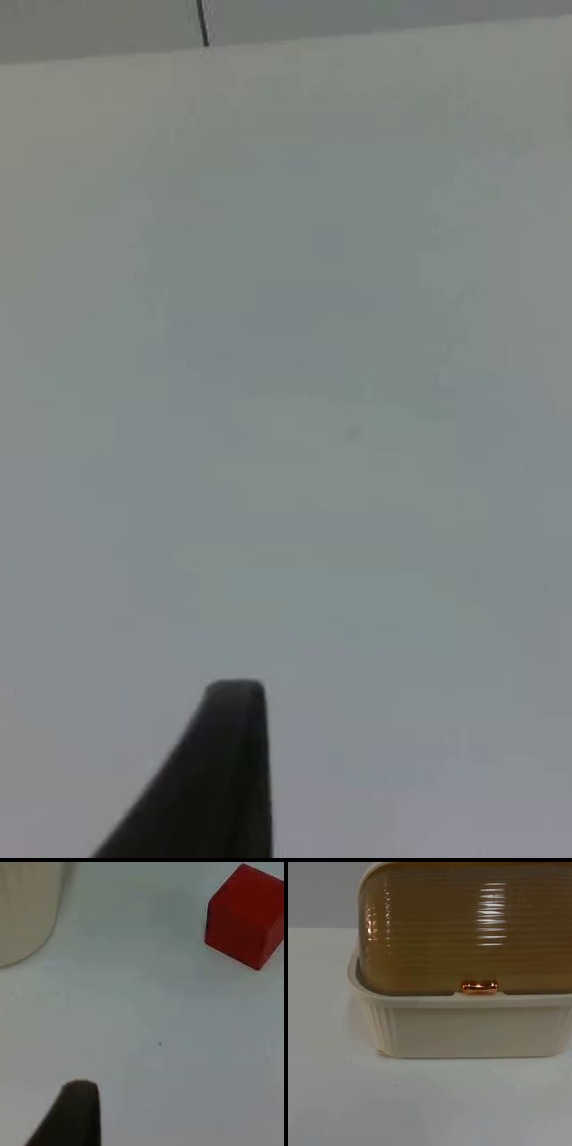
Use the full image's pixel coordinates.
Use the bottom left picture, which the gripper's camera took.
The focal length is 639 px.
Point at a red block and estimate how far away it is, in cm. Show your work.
Pixel: (251, 915)
Edge pixels: (229, 955), (270, 874)
Apparent span = √((270 − 229)² + (955 − 874)²) = 91 px
Actual span ≈ 6.7 cm
Depth = focal length × actual span ÷ apparent span = 639 × 6.7 ÷ 91 = 47.0 cm
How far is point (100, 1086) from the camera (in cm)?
42.7
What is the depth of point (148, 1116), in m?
0.413
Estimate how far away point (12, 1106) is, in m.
0.421
